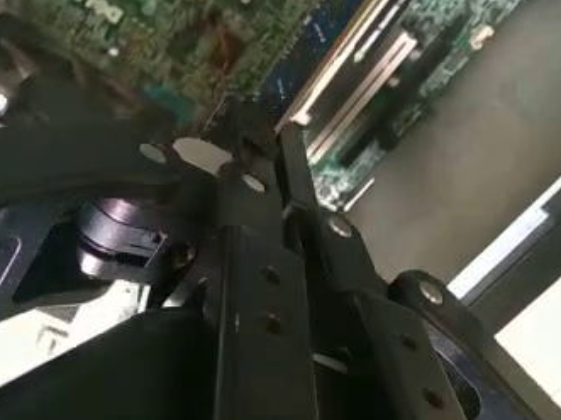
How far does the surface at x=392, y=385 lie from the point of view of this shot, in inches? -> 3.3 inches
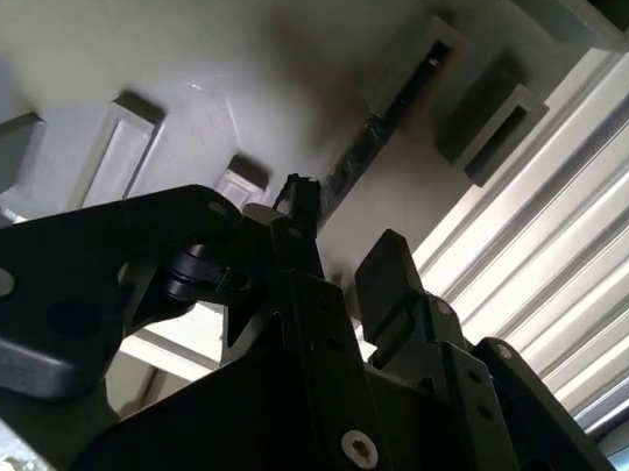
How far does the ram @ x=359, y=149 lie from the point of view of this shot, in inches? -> 6.9 inches
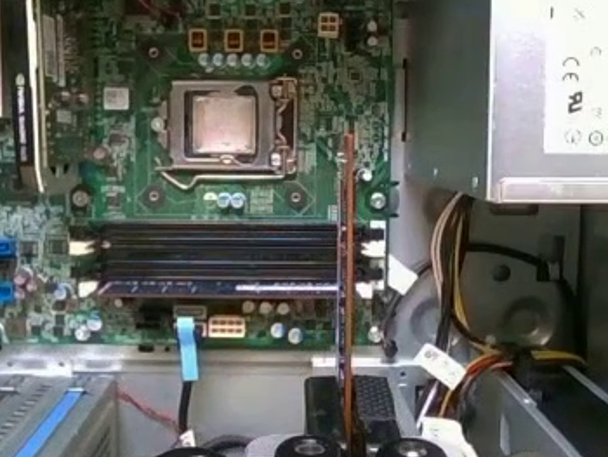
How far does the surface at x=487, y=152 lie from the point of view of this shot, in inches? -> 8.8 inches
